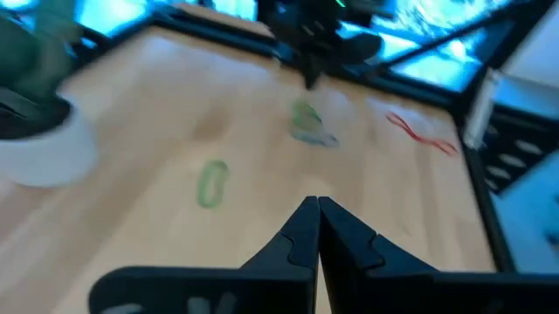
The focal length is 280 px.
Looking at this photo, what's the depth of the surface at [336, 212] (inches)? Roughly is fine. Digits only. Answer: 4
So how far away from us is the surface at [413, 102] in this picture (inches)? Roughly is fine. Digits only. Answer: 25
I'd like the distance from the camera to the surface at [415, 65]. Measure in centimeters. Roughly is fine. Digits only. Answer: 70
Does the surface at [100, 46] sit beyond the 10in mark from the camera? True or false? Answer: true
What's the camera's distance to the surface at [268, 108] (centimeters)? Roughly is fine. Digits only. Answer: 52
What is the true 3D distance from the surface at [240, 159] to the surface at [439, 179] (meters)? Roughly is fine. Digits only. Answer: 0.33
